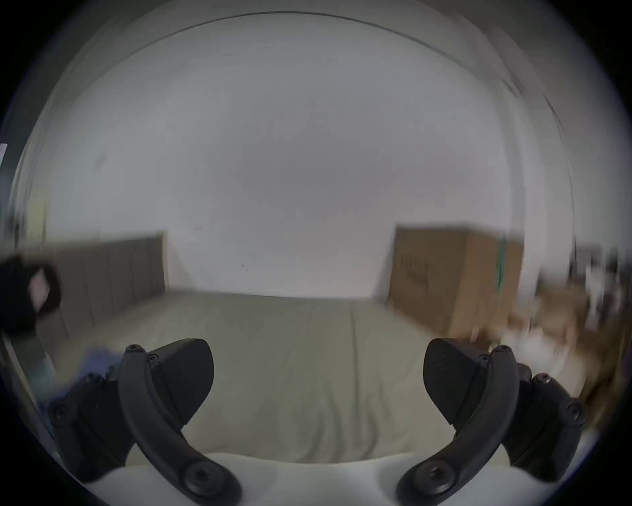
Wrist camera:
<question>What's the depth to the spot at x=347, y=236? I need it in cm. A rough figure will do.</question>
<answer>111</answer>
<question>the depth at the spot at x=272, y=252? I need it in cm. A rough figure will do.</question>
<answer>109</answer>
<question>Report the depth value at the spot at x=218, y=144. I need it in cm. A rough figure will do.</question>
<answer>97</answer>
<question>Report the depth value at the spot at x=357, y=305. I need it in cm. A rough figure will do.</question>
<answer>101</answer>
